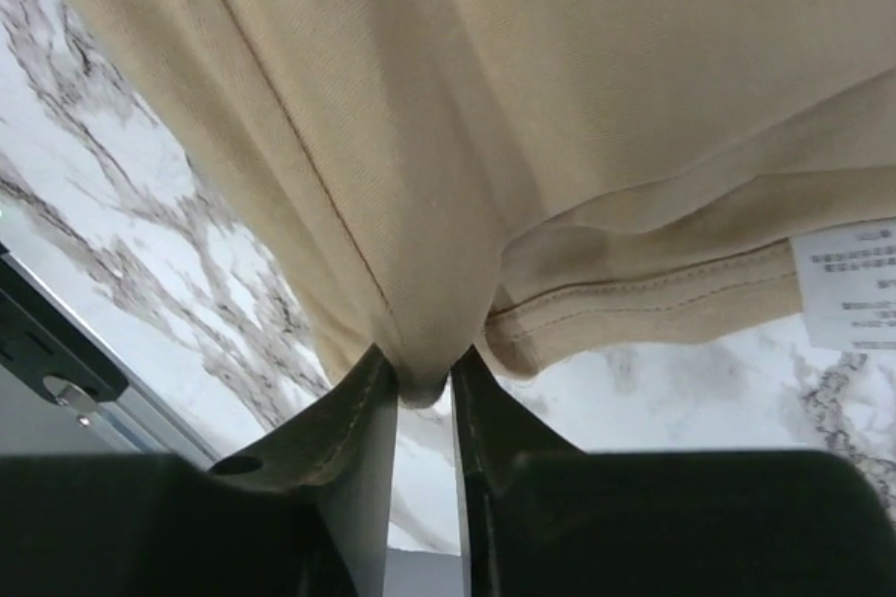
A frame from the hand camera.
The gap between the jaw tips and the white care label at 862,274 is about one hundred four millimetres.
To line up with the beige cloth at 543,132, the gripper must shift right.
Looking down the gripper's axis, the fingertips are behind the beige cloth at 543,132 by twenty-four millimetres.
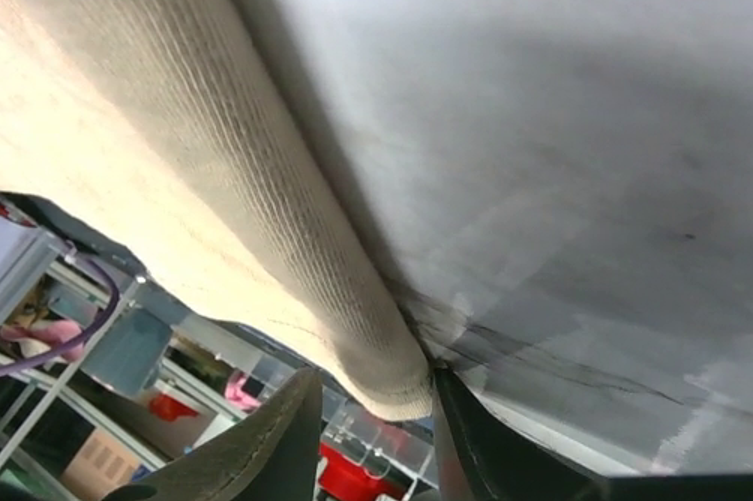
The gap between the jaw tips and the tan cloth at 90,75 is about one hundred millimetres.
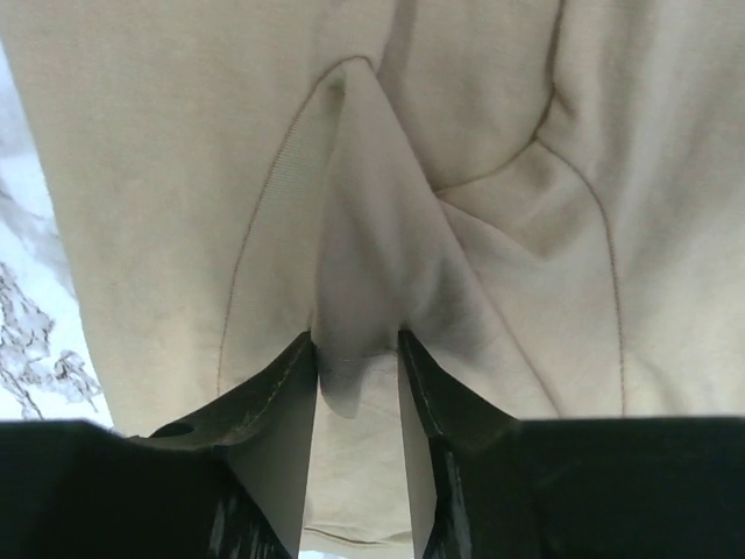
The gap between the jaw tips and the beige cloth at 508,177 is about sixty-nine millimetres.
